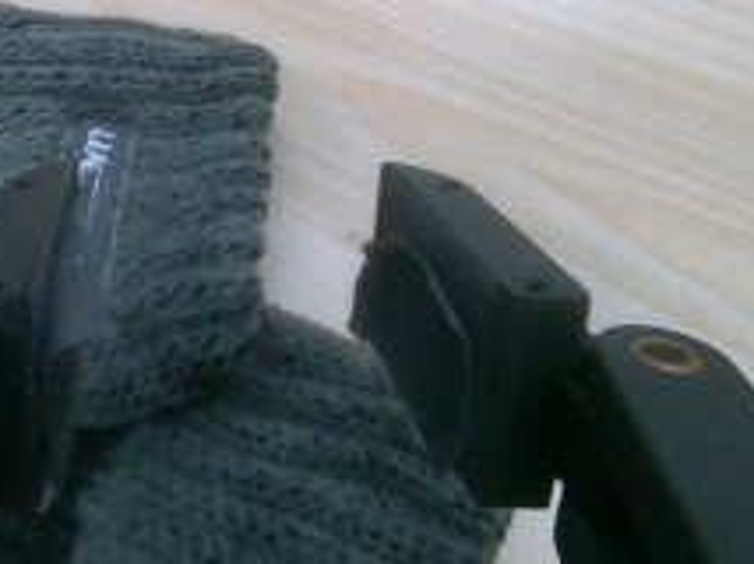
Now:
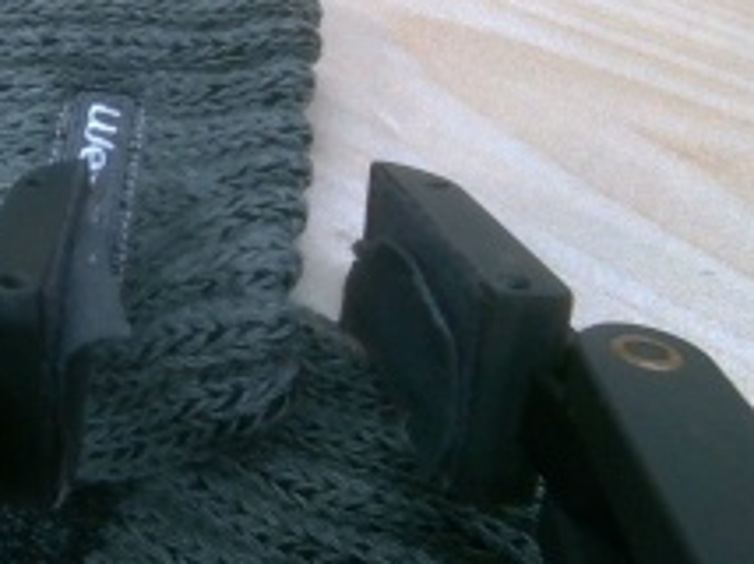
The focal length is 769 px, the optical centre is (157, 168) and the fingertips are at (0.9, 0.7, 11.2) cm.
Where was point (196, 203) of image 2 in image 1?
[179, 197]
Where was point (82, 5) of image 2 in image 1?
[89, 50]
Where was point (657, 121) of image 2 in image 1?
[539, 162]
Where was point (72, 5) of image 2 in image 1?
[80, 49]
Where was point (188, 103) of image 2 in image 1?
[171, 126]
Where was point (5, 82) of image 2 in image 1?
[22, 107]
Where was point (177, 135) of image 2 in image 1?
[163, 149]
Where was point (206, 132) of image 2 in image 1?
[186, 146]
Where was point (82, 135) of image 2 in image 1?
[83, 151]
